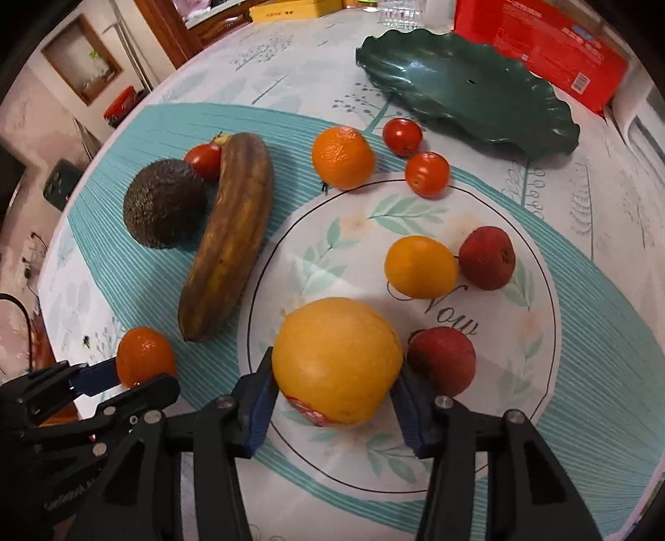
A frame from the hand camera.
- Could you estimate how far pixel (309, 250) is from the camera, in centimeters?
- 14.9 cm
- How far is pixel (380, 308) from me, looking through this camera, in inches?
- 5.3 in
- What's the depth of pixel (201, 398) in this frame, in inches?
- 5.3 in
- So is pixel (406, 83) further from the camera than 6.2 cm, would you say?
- Yes
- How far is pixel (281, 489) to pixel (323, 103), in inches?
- 11.6 in
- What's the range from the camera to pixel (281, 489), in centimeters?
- 11.5 cm
